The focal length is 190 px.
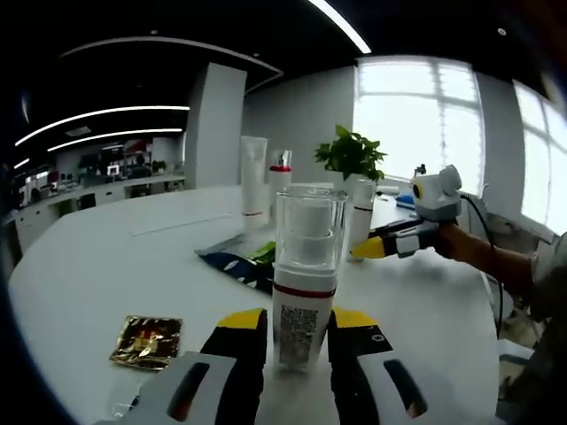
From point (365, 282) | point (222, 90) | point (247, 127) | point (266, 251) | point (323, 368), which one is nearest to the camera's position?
point (323, 368)

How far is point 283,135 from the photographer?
9.070 ft

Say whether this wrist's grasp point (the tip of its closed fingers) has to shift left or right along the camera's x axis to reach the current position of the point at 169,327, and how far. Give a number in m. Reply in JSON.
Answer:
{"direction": "left", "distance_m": 0.103}

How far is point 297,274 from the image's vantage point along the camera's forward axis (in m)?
0.072

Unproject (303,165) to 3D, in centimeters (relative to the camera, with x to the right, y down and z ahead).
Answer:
(16.5, -83.9, 265.3)

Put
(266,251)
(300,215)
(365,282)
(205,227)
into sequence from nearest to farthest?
(300,215) → (365,282) → (266,251) → (205,227)

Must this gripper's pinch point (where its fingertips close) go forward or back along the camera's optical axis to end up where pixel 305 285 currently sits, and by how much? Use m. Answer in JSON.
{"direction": "back", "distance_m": 0.051}

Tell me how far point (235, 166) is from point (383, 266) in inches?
119.75

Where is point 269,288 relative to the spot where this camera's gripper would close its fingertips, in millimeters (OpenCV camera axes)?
(-21, 20, 66)

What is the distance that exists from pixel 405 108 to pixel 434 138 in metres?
0.492

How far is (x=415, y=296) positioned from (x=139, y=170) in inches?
150.86

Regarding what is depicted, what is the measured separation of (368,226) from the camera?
0.246 metres

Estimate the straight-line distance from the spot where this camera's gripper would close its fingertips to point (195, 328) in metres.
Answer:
0.090

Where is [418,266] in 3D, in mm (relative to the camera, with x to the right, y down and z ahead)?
(205, 71, 249)

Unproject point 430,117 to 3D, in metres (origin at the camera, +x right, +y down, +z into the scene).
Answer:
(1.540, -1.175, 1.414)

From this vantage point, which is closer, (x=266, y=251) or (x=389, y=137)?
(x=266, y=251)

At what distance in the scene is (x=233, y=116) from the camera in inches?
100.32

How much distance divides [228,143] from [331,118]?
1629mm

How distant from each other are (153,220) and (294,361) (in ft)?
1.500

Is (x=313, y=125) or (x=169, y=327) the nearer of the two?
(x=169, y=327)

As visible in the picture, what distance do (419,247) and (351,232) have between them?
0.102 m

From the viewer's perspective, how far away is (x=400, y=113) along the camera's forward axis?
1.645 meters

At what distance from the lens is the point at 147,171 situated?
8.518ft

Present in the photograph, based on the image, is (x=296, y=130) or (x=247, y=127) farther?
(x=247, y=127)

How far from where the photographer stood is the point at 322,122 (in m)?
2.313

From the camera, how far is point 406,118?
1621 millimetres

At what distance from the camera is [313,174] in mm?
2599
